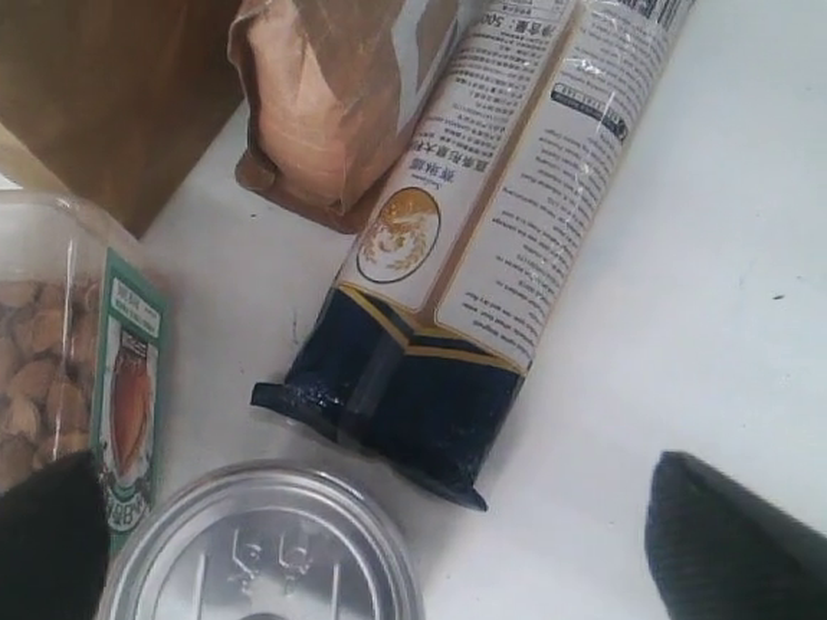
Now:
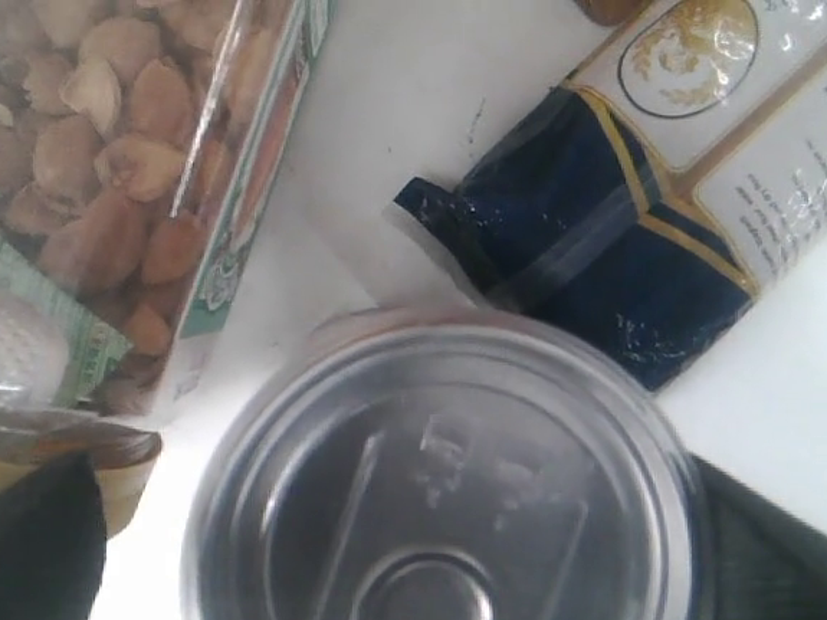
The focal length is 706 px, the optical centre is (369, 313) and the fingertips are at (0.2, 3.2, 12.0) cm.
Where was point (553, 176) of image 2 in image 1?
[337, 346]
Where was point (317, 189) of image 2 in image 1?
[199, 418]
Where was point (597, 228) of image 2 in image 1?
[379, 367]
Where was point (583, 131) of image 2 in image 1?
[347, 311]
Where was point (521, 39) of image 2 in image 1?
[304, 265]
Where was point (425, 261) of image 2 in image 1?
[294, 437]
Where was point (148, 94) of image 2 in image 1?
[55, 404]
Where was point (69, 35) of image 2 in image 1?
out of view
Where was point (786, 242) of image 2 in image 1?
[515, 325]
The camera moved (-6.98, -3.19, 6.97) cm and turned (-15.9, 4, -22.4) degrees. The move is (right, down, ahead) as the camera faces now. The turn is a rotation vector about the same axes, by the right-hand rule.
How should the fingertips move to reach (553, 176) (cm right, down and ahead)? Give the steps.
Match in image 1: (337, 346)
Lens distortion: small
With the camera's turn undone = (337, 346) rotated by (15.9, -4, 22.4) degrees = (315, 126)
Disparity in x = 315 − 553 = -238 px
Pixels from centre = 315 − 369 = -54 px
Depth = (focal length × move right − pixels from centre × move ahead) / disparity = (706 × (-6.98) − (-54) × 6.97) / (-238) = (-4927.88 − (-376.38)) / (-238) = -4551.5 / (-238) = 19.1 cm
Right of the camera = (x − centre x) × depth / focal length = (553 − 369) × 19.1 / 706 = 5.0 cm
Down from the camera = (y − centre y) × depth / focal length = (176 − 313) × 19.1 / 706 = -3.7 cm
Offset = (right, down, depth) − fingertips = (5.0, -3.7, 19.1) − (0.2, 3.2, 12.0) = (4.8, -6.9, 7.1) cm
Is that point where the fingertips would close? no
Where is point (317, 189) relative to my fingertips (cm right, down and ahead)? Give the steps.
Match in image 1: (199, 418)
Lens distortion: small
With the camera's turn undone = (199, 418) rotated by (15.9, -4, 22.4) degrees = (155, 141)
Disparity in x = 155 − 317 = -162 px
Pixels from centre = 155 − 369 = -214 px
Depth = (focal length × move right − pixels from centre × move ahead) / disparity = (706 × (-6.98) − (-214) × 6.97) / (-162) = (-4927.88 − (-1491.58)) / (-162) = -3436.3 / (-162) = 21.2 cm
Right of the camera = (x − centre x) × depth / focal length = (317 − 369) × 21.2 / 706 = -1.6 cm
Down from the camera = (y − centre y) × depth / focal length = (189 − 313) × 21.2 / 706 = -3.7 cm
Offset = (right, down, depth) − fingertips = (-1.6, -3.7, 21.2) − (0.2, 3.2, 12.0) = (-1.8, -6.9, 9.2) cm
Is that point where the fingertips would close? no
